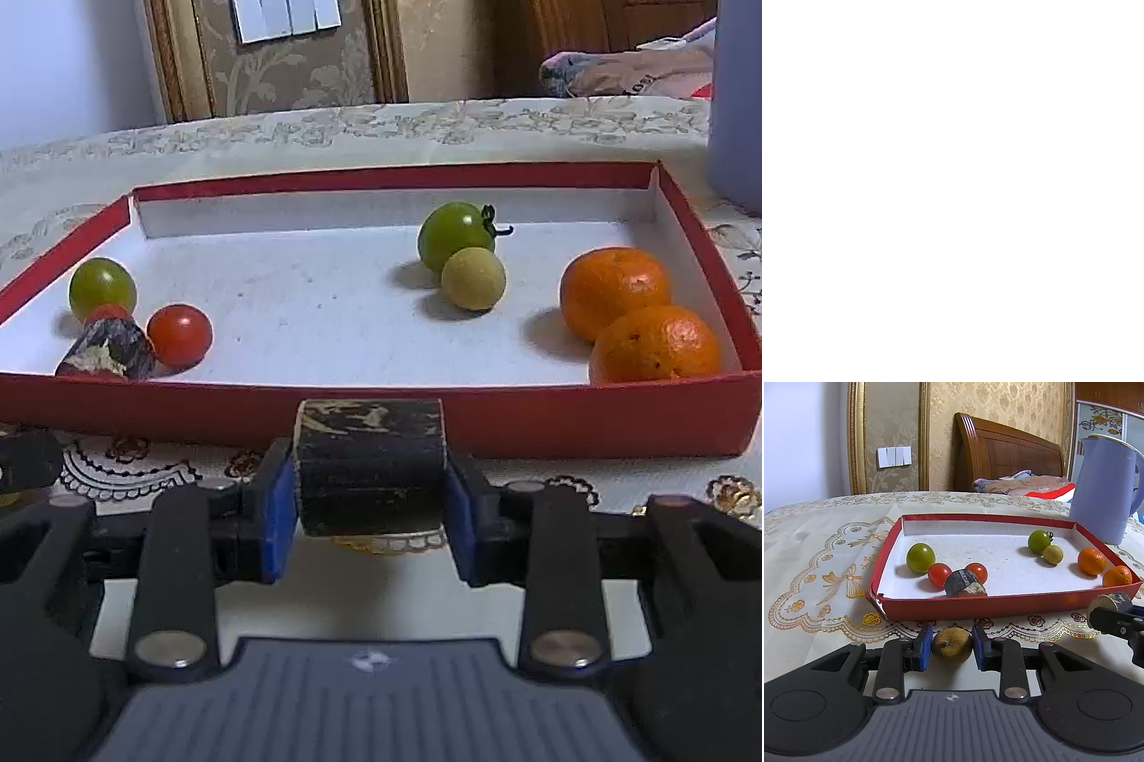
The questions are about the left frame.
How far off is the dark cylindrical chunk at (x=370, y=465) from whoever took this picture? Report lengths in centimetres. 13.6 centimetres
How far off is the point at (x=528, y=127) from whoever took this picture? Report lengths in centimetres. 52.5 centimetres
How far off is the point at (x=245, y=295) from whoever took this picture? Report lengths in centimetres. 33.4 centimetres
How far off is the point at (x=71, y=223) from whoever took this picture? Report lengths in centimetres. 47.6 centimetres
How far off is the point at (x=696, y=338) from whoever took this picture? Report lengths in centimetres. 19.5 centimetres
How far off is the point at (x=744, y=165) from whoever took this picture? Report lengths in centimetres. 35.0 centimetres
